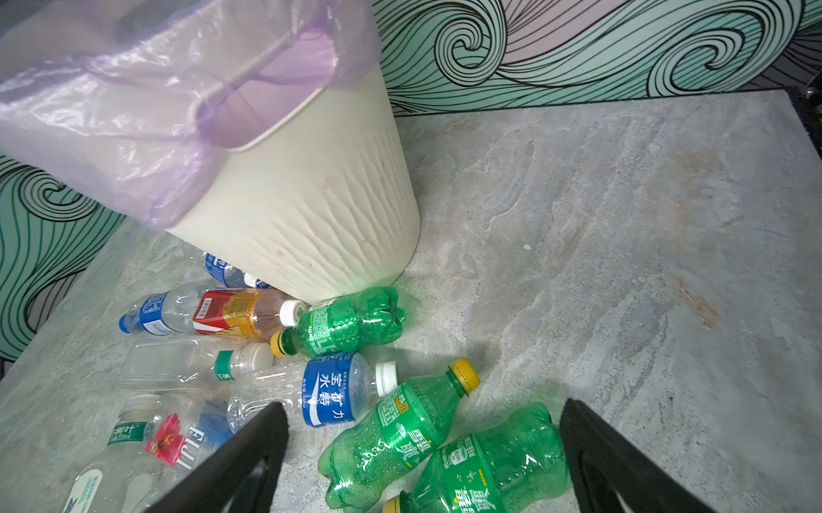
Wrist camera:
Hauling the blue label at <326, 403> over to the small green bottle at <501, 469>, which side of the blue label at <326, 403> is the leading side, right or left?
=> Right.
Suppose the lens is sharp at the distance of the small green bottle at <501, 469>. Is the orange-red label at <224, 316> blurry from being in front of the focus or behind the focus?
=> Behind the focus.
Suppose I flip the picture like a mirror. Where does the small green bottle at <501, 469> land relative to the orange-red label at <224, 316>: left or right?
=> Left.
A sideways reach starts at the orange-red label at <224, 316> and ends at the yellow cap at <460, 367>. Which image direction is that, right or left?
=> Right.
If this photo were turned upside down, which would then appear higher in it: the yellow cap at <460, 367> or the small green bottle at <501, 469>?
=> The small green bottle.
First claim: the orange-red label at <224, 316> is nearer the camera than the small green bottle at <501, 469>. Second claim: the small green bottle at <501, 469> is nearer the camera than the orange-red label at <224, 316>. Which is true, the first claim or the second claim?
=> The second claim.
